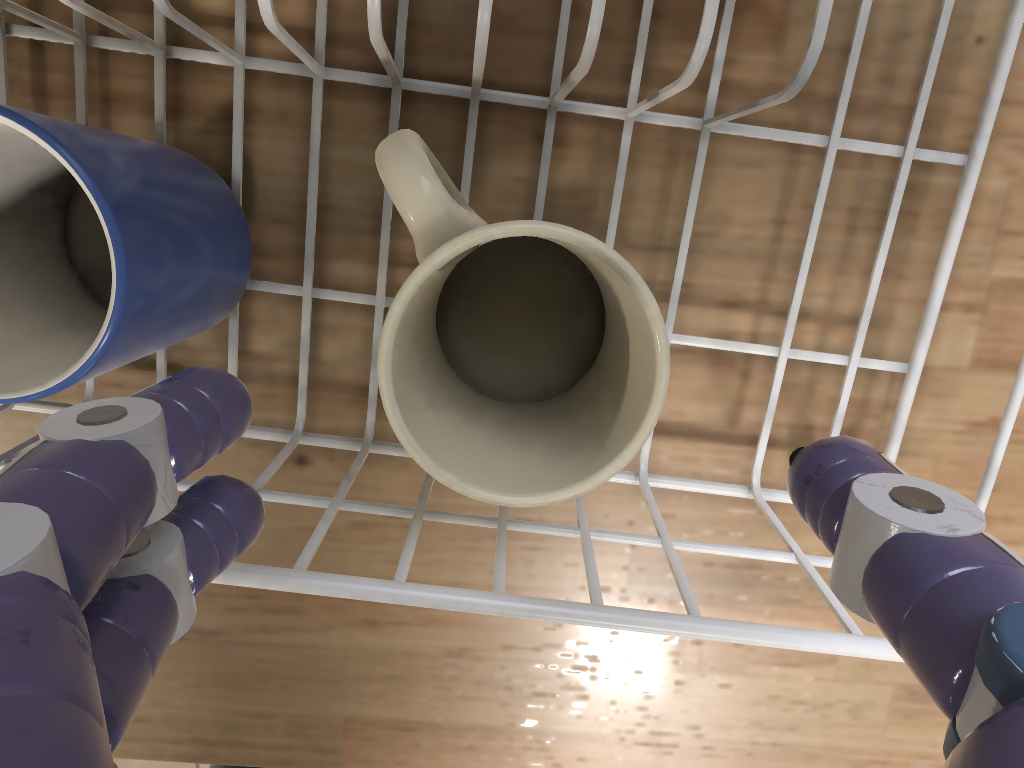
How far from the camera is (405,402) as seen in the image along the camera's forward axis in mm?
189

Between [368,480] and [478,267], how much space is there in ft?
0.40

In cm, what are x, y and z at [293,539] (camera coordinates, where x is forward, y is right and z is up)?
(32.1, -10.7, -7.6)

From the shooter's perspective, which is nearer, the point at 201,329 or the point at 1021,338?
the point at 201,329

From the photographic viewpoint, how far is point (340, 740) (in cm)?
35.0

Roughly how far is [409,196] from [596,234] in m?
0.13

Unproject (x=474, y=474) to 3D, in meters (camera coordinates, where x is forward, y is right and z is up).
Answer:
(0.193, -0.011, -0.027)

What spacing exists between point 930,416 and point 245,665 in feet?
1.18

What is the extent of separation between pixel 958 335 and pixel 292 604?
341 millimetres

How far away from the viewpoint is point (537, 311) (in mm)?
261

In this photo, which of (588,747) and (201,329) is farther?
(588,747)

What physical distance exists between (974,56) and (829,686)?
0.30 meters

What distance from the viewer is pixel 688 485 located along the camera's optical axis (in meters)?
0.29

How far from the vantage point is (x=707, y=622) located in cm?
19.1

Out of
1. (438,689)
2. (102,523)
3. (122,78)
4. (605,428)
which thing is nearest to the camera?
(102,523)

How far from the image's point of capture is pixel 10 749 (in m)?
0.05

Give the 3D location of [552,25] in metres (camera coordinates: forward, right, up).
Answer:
(0.264, 0.016, 0.145)

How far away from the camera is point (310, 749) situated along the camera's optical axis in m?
0.35

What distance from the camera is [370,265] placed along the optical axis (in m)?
0.29

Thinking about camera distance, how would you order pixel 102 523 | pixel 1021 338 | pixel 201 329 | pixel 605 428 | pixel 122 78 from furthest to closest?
1. pixel 1021 338
2. pixel 122 78
3. pixel 201 329
4. pixel 605 428
5. pixel 102 523

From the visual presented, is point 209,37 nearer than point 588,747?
Yes

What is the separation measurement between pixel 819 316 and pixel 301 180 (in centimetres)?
23.5

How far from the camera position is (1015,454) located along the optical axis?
308 millimetres
